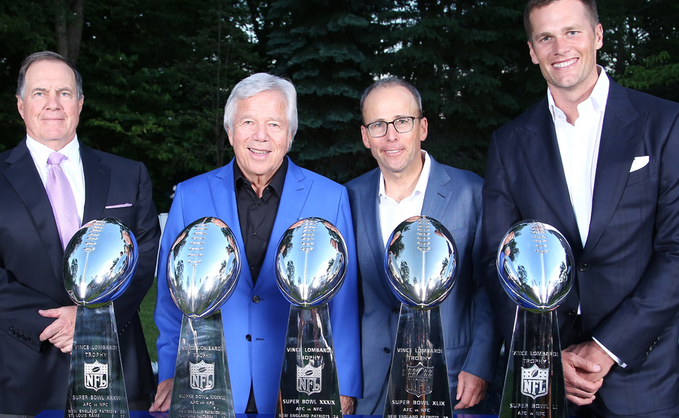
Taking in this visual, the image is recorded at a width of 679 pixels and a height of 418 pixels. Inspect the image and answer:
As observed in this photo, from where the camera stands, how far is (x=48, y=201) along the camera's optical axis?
2326 mm

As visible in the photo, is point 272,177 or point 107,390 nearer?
point 107,390

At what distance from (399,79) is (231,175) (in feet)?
2.36

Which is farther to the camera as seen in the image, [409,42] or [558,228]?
[409,42]

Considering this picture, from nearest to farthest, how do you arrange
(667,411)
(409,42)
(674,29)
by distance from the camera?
(667,411) → (409,42) → (674,29)

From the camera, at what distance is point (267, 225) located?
7.86 feet

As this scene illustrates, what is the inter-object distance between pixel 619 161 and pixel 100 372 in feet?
5.30

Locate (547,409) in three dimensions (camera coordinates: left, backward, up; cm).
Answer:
(-49, -165, -47)

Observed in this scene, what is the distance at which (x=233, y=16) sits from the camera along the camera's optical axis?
51.9 feet

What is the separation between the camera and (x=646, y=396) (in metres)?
2.12

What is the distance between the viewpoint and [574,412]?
2.24 metres

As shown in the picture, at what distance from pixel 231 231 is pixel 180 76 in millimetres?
14591

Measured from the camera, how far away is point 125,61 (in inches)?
640

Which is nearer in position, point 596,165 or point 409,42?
point 596,165

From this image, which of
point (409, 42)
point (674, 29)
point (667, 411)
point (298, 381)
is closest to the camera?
point (298, 381)

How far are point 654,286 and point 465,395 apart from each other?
0.68 metres

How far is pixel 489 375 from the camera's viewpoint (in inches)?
93.1

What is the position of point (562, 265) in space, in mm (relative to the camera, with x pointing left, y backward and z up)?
(-511, -1638, -134)

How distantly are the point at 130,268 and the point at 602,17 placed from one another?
1828 cm

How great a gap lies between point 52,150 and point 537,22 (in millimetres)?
1684

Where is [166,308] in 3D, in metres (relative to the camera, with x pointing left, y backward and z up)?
(0.58, -2.25, -0.33)

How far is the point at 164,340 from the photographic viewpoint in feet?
7.26

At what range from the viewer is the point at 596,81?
229 centimetres
